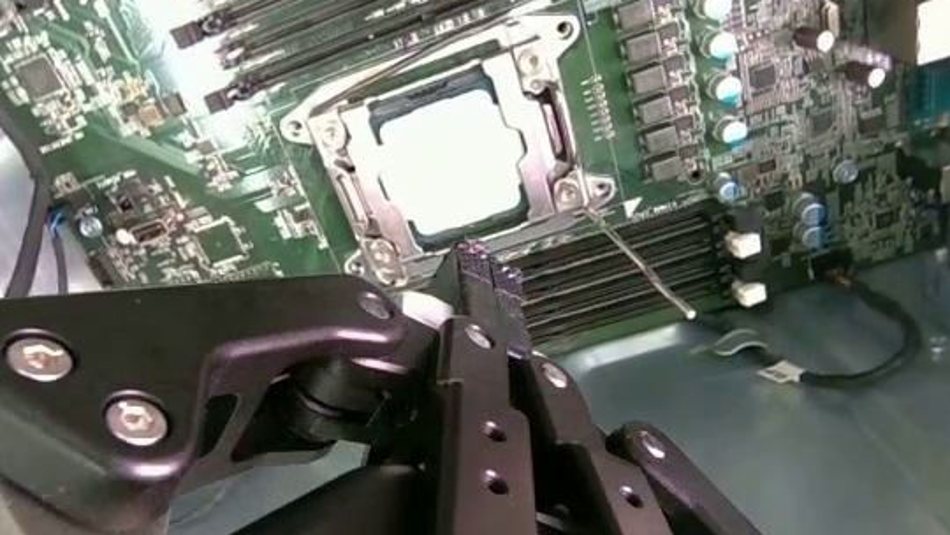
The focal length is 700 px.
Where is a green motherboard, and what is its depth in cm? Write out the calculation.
Position in the image: (255, 97)
Edge pixels: (27, 131), (912, 131)
Size in pixels = 912 − 27 = 885 px
Physical size ≈ 30.3 cm
Distance from the camera = focal length × physical size ÷ size in pixels = 700 × 30.3 ÷ 885 = 24.0 cm
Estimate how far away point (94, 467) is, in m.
0.064
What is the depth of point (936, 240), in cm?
25.3
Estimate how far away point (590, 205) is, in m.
0.247
